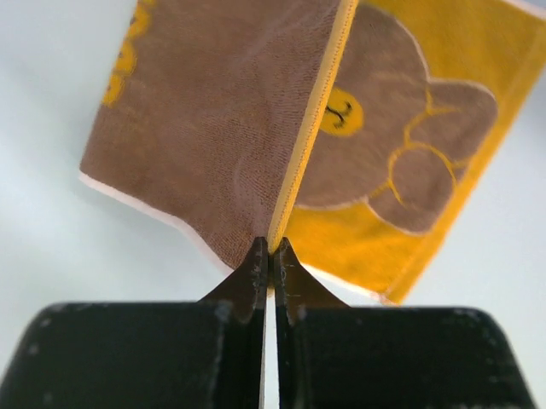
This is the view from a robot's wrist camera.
Report the depth value at the point at <481, 211>. Measure in millimetres. Format: JSON
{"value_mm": 268}
Report the depth value at the point at <484, 200>. Measure in millimetres. Format: JSON
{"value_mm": 266}
Report the depth value at the point at <54, 43>. Measure in millimetres. Format: JSON
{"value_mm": 248}
